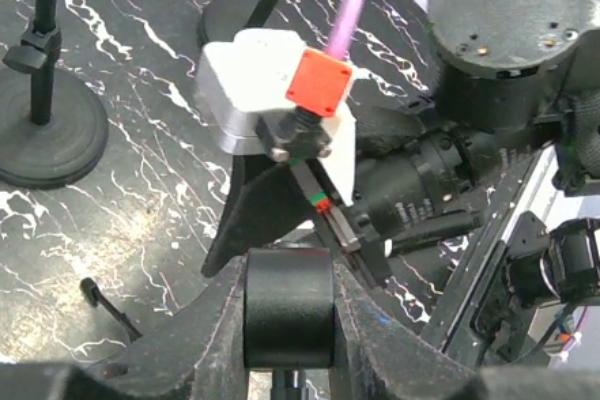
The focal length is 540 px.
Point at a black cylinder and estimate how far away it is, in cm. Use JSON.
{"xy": [289, 313], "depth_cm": 12.3}
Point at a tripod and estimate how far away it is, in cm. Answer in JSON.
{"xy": [23, 143], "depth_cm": 44.2}
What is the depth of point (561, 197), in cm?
74.9
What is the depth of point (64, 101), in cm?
47.0
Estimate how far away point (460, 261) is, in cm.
63.2
